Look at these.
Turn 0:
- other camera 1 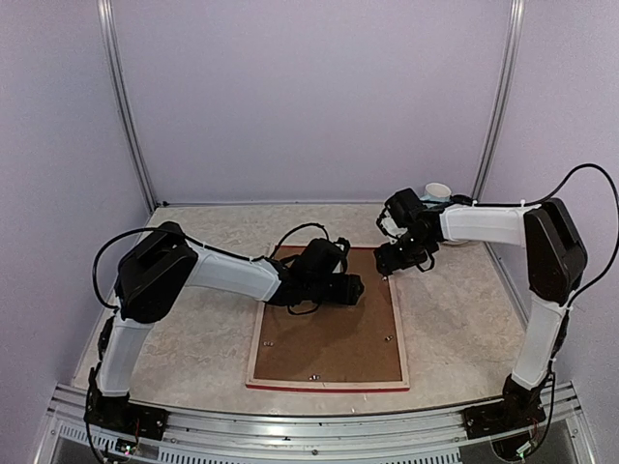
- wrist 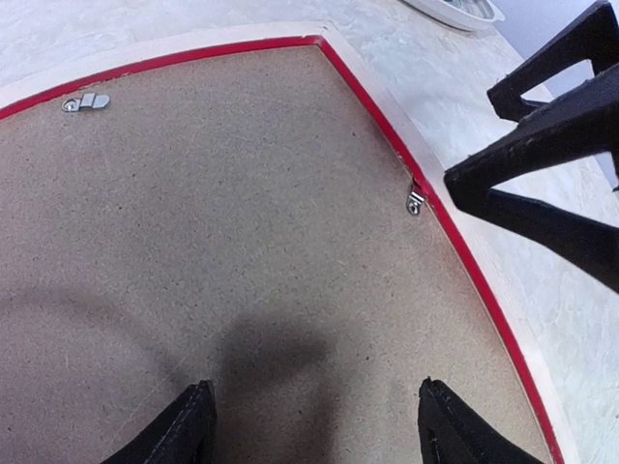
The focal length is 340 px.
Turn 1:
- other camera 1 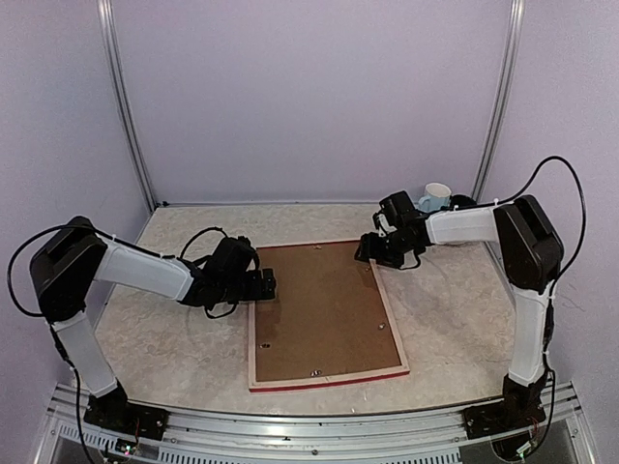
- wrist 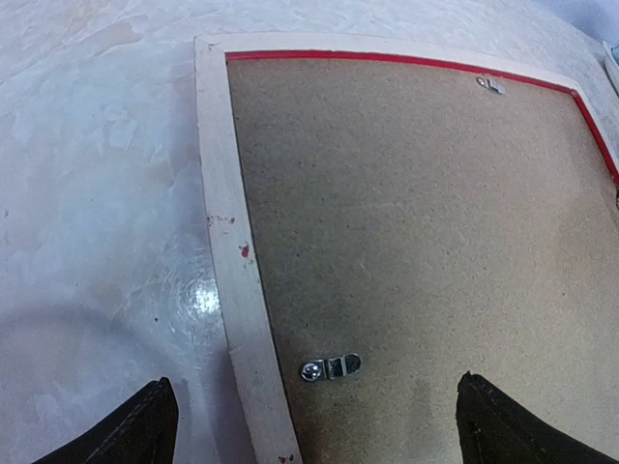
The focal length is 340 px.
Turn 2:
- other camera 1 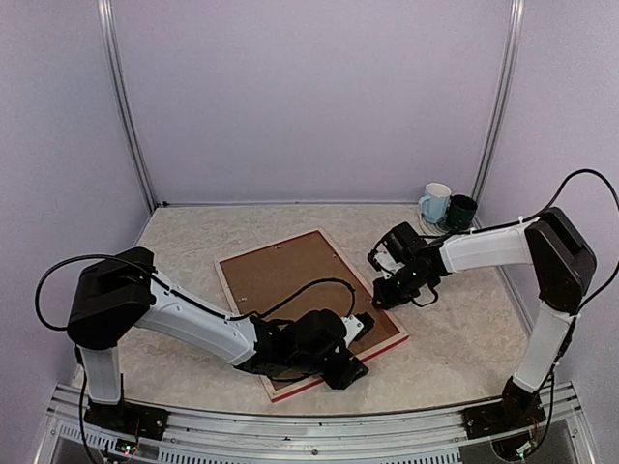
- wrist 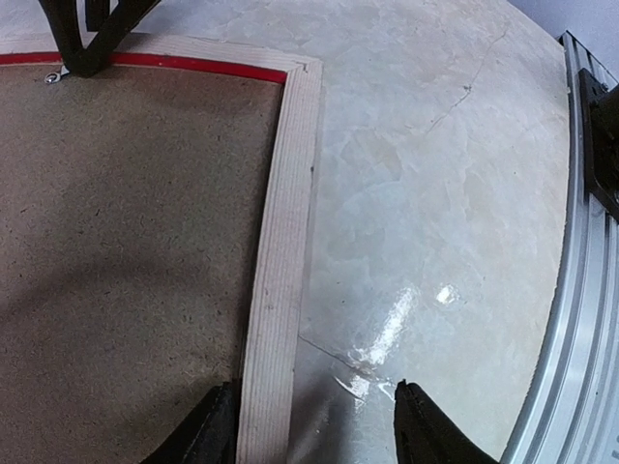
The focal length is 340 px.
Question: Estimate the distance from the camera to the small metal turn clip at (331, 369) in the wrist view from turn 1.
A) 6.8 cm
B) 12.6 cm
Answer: B) 12.6 cm

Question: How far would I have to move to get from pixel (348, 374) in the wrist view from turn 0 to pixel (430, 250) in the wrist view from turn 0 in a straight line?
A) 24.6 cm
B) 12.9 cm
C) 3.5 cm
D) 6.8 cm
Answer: D) 6.8 cm

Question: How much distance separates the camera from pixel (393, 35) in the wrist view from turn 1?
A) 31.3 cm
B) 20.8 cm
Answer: B) 20.8 cm

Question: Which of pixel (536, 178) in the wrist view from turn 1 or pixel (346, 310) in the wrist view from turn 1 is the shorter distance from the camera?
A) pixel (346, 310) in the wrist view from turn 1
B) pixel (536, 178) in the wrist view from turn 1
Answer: A) pixel (346, 310) in the wrist view from turn 1

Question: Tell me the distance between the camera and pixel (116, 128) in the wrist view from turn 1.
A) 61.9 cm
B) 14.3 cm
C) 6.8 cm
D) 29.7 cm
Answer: B) 14.3 cm

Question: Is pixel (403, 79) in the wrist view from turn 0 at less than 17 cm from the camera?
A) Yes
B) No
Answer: B) No

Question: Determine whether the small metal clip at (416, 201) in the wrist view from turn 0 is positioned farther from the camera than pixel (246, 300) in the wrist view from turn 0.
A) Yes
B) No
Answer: A) Yes

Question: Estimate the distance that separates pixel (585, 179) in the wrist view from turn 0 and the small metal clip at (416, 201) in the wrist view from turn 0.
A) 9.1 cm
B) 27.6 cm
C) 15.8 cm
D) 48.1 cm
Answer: B) 27.6 cm

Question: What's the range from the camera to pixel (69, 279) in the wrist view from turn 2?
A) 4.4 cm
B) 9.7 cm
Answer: B) 9.7 cm

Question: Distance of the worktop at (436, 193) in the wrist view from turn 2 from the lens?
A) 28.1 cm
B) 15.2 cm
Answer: B) 15.2 cm

